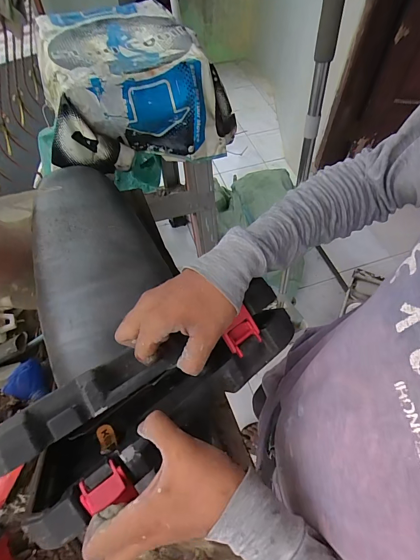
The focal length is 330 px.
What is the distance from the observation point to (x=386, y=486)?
0.211 metres

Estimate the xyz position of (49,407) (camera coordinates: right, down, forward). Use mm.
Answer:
(-140, 110, 292)

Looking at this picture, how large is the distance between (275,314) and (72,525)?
260 mm

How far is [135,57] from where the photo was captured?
77.4 centimetres

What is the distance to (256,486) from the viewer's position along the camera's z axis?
10.26 inches

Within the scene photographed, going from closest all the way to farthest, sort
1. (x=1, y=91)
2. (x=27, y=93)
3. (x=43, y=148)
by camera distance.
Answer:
(x=43, y=148) → (x=1, y=91) → (x=27, y=93)

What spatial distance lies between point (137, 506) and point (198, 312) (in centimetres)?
15.5

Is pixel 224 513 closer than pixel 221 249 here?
Yes

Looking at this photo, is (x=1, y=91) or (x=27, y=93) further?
(x=27, y=93)

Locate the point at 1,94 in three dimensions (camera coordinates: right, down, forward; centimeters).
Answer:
(-100.5, -89.7, 157.7)

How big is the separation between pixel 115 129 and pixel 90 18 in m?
0.402

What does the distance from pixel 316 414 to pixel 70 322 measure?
44.8 cm

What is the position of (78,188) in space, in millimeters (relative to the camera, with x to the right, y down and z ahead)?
(-288, -199, 720)

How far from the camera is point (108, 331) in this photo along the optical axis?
574 mm

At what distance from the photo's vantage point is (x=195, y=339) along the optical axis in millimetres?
298

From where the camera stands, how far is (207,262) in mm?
310

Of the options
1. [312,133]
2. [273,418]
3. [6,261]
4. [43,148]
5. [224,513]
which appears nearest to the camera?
[224,513]

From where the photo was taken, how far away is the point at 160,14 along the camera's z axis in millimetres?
893

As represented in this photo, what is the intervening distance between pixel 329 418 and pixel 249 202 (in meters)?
1.222

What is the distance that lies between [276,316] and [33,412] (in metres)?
0.248

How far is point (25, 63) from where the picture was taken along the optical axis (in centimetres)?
177.4

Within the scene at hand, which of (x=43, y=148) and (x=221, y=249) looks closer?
(x=221, y=249)

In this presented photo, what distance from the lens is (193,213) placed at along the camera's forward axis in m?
1.120
